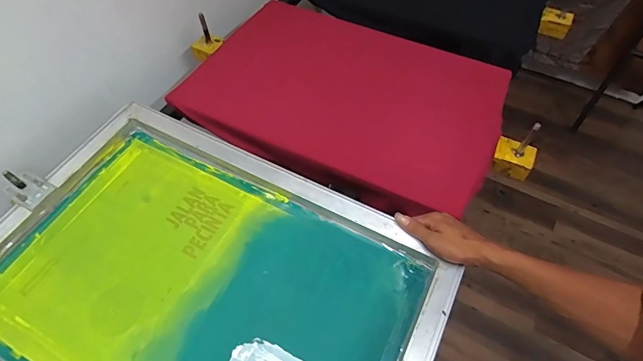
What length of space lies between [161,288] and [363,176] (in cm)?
36.5

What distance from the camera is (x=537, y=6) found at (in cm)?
111.6

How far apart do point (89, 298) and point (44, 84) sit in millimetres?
588

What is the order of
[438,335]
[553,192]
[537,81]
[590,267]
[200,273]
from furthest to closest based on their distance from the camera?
1. [537,81]
2. [553,192]
3. [590,267]
4. [200,273]
5. [438,335]

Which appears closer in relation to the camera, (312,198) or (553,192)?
(312,198)

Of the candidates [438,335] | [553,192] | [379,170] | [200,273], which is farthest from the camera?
[553,192]

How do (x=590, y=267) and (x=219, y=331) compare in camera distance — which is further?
(x=590, y=267)

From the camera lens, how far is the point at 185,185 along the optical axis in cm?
65.9

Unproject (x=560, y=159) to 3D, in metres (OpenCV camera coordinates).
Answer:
(1.098, -0.099, 1.736)

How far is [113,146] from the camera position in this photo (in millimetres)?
692

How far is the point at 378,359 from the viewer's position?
51.1 cm

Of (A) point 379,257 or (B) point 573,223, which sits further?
(B) point 573,223

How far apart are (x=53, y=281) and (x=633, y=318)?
741 mm

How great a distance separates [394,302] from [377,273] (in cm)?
4.8

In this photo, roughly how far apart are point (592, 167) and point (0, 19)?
213.8 centimetres

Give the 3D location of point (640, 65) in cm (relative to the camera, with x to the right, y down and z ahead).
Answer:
(141.3, -51.0, 166.3)

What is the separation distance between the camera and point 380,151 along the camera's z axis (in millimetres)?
683

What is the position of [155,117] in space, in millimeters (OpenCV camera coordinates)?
(-311, -117, 710)

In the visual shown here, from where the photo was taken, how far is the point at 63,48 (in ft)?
2.83

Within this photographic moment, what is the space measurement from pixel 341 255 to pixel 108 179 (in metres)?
0.43

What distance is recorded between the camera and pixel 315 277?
569 mm

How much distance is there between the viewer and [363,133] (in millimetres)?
704

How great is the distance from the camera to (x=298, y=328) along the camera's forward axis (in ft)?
1.75
